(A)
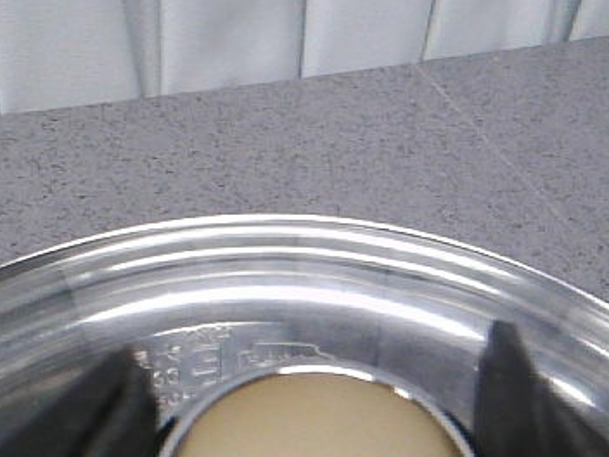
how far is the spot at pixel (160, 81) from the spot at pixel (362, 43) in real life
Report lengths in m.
0.139 m
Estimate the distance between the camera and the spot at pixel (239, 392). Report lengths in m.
0.108 m
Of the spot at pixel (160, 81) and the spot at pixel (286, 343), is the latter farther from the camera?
no
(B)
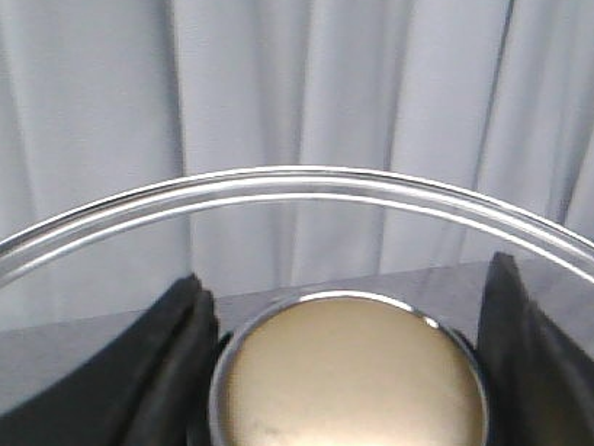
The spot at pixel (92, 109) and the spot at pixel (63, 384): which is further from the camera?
the spot at pixel (92, 109)
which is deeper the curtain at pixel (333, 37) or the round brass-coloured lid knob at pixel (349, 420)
the curtain
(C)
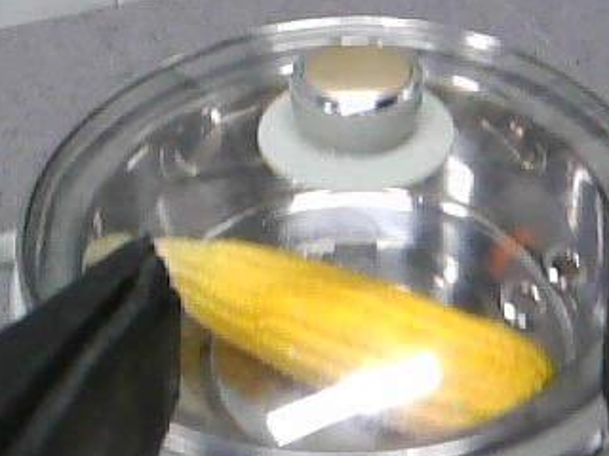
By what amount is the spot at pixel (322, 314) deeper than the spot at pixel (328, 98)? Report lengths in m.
0.063 m
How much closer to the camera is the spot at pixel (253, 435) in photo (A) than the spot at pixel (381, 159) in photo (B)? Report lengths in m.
0.567 m
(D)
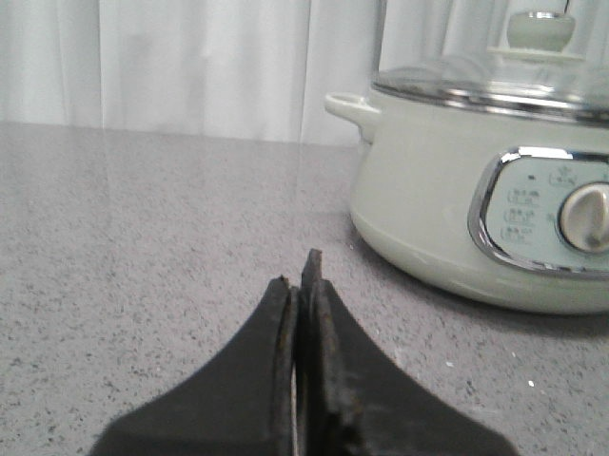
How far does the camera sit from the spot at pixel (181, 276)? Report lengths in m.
0.329 m
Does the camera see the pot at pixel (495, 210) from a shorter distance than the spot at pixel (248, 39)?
yes
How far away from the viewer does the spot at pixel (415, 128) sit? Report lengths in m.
0.306 m
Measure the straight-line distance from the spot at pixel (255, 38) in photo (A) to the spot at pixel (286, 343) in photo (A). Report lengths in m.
0.364 m
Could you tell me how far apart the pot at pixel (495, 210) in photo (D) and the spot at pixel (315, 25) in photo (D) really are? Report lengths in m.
0.532 m
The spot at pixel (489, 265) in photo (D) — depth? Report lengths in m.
0.292 m
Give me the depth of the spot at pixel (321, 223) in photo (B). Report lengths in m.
0.688 m
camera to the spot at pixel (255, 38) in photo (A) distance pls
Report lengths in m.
0.547 m
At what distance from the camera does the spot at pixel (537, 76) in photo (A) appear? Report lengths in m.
0.596 m
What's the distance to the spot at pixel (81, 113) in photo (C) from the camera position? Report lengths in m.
0.625 m
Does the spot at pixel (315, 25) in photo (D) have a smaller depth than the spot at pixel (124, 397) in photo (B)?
no
